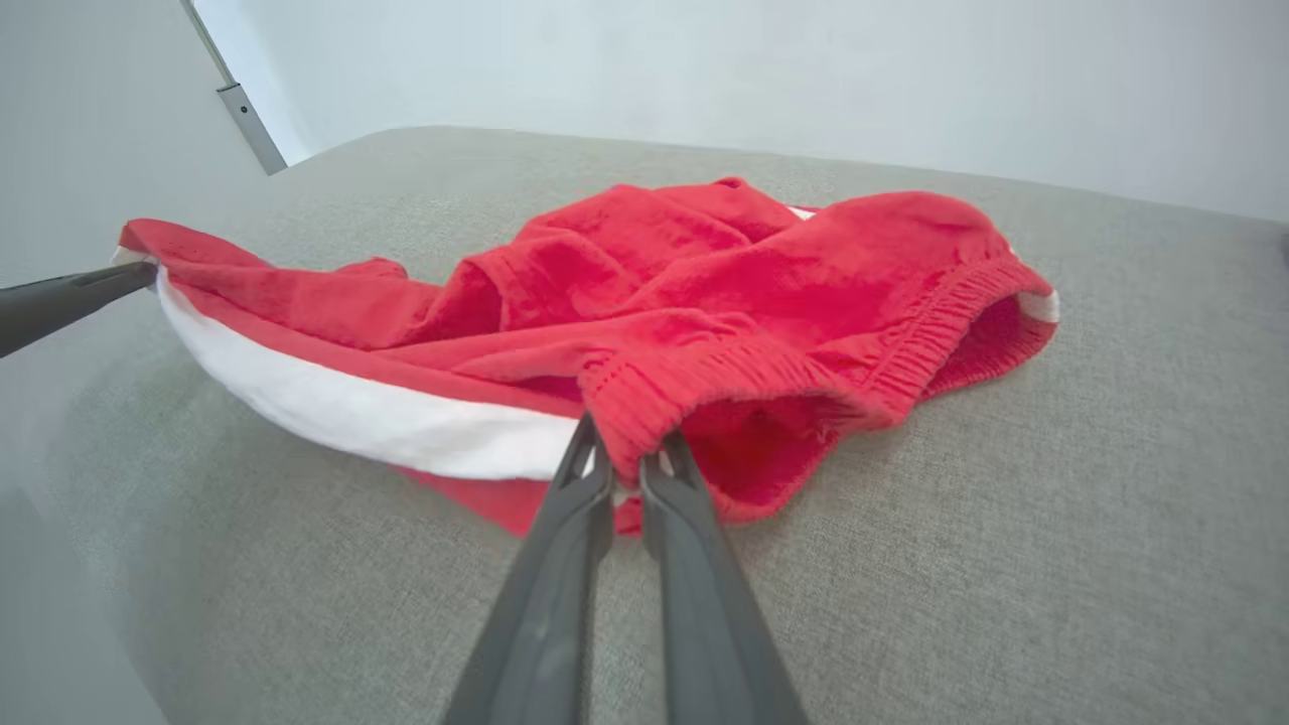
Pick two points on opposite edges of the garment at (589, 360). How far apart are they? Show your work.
Real size ≈ 32.7 cm
Edges: (228, 386), (1054, 328)
Size in the image = √((1054 - 228)² + (386 - 328)²) = 828 px
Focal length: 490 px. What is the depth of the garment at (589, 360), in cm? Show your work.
Depth = focal length · real size / size in the image = 490 · 32.7 / 828 = 19.4 cm
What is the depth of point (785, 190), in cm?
34.1
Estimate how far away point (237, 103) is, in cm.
92.9
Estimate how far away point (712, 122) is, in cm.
59.5
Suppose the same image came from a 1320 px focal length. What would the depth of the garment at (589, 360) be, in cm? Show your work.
Depth = focal length · real size / size in the image = 1320 · 32.7 / 828 = 52.1 cm
